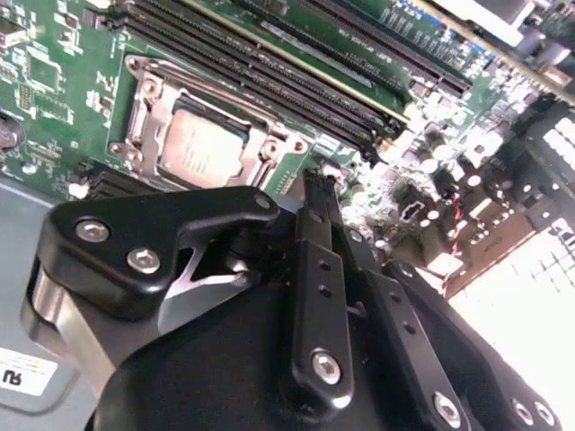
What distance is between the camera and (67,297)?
2.73 inches

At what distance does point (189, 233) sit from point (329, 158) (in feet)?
0.418

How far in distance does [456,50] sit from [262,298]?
146mm

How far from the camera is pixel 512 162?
188 mm

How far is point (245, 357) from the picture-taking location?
6.6cm

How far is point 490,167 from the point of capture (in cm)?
19.2

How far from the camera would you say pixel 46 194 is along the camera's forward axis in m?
0.244

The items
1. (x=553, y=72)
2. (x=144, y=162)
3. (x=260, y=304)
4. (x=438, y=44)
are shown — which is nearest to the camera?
(x=260, y=304)

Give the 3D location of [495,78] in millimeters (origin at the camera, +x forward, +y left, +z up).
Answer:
(164, -97, 63)

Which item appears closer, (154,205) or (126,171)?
(154,205)

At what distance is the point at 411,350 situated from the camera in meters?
0.075

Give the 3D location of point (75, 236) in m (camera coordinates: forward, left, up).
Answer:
(0.068, 0.041, -0.004)

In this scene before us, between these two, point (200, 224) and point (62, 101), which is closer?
point (200, 224)

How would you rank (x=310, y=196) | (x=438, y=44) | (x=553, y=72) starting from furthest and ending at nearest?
(x=438, y=44)
(x=310, y=196)
(x=553, y=72)

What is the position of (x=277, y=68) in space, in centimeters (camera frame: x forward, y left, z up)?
(17.2, 0.5, 7.0)

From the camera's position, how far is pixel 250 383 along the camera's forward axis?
0.062 meters

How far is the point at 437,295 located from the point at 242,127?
0.424ft

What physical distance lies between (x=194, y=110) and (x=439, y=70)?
0.120 m

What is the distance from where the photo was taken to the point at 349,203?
8.34 inches

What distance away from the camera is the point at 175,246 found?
79 millimetres

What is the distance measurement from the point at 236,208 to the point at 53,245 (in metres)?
0.048

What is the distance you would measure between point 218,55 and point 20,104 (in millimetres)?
126
